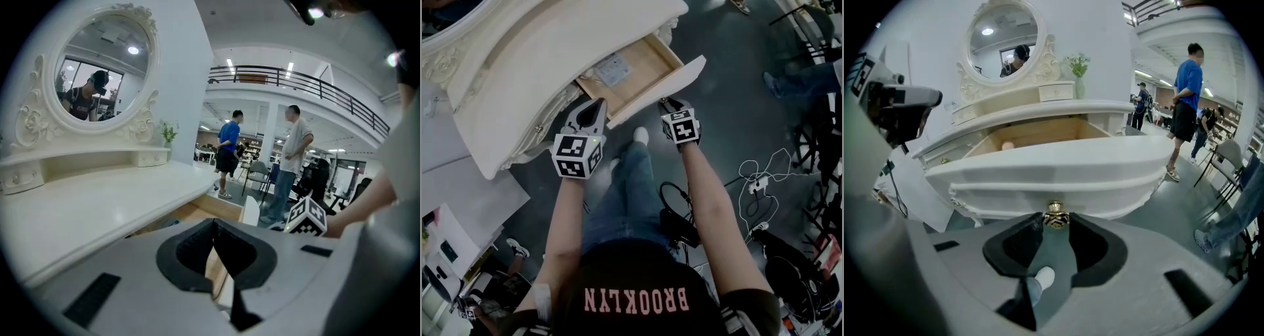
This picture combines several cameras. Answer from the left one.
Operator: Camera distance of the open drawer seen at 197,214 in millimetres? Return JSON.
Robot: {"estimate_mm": 397}
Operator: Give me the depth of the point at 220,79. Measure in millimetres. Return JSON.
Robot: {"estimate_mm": 2592}
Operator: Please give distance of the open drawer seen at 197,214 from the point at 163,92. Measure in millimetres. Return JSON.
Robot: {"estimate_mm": 714}
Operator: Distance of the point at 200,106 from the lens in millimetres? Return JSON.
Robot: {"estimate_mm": 937}
